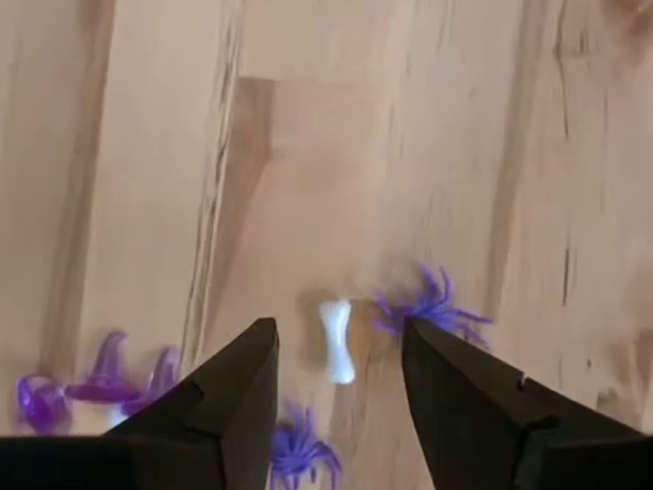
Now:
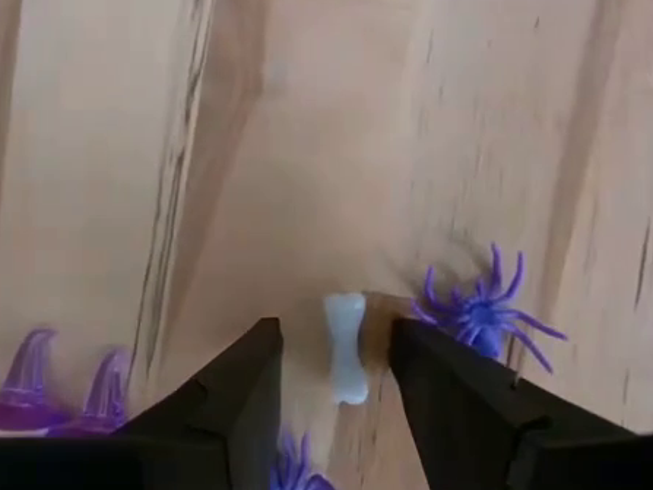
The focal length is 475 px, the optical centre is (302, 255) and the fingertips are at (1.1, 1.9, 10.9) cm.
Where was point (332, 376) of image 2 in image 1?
[328, 362]
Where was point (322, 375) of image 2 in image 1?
[319, 361]
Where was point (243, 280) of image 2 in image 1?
[260, 293]
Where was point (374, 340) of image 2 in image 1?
[357, 335]
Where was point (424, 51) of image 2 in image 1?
[389, 119]
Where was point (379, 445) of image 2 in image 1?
[367, 418]
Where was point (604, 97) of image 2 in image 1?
[526, 146]
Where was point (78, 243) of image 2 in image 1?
[142, 270]
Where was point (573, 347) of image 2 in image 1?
[514, 336]
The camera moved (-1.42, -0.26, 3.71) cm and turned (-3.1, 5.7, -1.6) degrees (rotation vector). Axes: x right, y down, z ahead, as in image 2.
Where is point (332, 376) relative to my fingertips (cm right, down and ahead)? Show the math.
Match in image 1: (328, 362)
Lens distortion: small
Corrected for the turn = (328, 362) rotated by (3.1, -5.7, 1.6) degrees = (278, 335)
Parallax in x = 278 - 332 = -54 px
Pixels from centre = 278 - 302 = -24 px
Depth = (focal length · move right - pixels from centre · move ahead) / parallax = (475 · (-1.42) - (-24) · 3.71) / (-54) = (-674.5 - (-89.04)) / (-54) = -585.46 / (-54) = 10.8 cm
Right of the camera = (x - centre x) · depth / focal length = (332 - 302) · 10.8 / 475 = 0.7 cm
Down from the camera = (y - centre y) · depth / focal length = (376 - 255) · 10.8 / 475 = 2.8 cm
Offset = (right, down, depth) - fingertips = (0.7, 2.8, 10.8) - (1.1, 1.9, 10.9) = (-0.4, 0.9, -0.1) cm
Between the fingers? yes
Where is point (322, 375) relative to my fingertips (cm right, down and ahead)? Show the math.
Match in image 1: (319, 361)
Lens distortion: small
Corrected for the turn = (319, 361) rotated by (3.1, -5.7, 1.6) degrees = (269, 334)
Parallax in x = 269 - 322 = -53 px
Pixels from centre = 269 - 302 = -33 px
Depth = (focal length · move right - pixels from centre · move ahead) / parallax = (475 · (-1.42) - (-33) · 3.71) / (-53) = (-674.5 - (-122.43)) / (-53) = -552.07 / (-53) = 10.4 cm
Right of the camera = (x - centre x) · depth / focal length = (322 - 302) · 10.4 / 475 = 0.4 cm
Down from the camera = (y - centre y) · depth / focal length = (375 - 255) · 10.4 / 475 = 2.6 cm
Offset = (right, down, depth) - fingertips = (0.4, 2.6, 10.4) - (1.1, 1.9, 10.9) = (-0.7, 0.7, -0.5) cm
Between the fingers? yes
